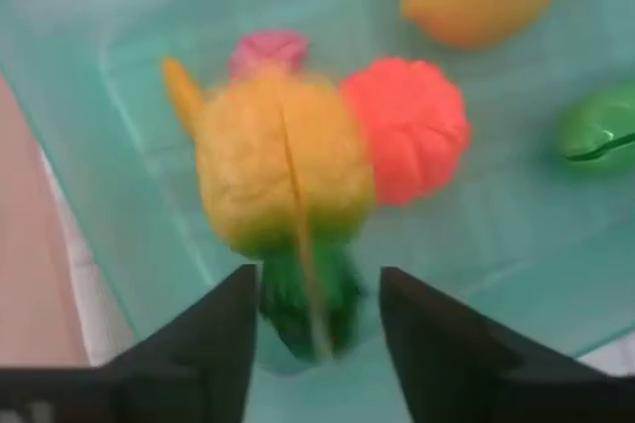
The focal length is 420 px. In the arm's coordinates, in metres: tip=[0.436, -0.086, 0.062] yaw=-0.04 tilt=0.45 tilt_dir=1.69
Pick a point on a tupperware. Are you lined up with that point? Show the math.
Tupperware: at (553, 245)
Spot straight below the gripper: (316, 289)
Offset right in the picture ≈ 0.096 m
Offset up in the picture ≈ 0.015 m
Picture right, in the arm's axes = (cos(yaw), sin(yaw)) = (cos(-0.04), sin(-0.04)) = (0.999, -0.040)
Picture up, in the arm's axes = (-sin(yaw), cos(yaw)) = (0.040, 0.999)
Move = offset right × picture right + offset up × picture up = 0.096 × (0.999, -0.040) + 0.015 × (0.040, 0.999) = (0.097, 0.011) m
Goal = tip + move = (0.436, -0.086) + (0.097, 0.011) = (0.533, -0.075) m
Length of the move = √(0.097² + 0.011²) = 0.098 m
Lined up (within 0.02 m)? 0.098 ≥ 0.02, so no
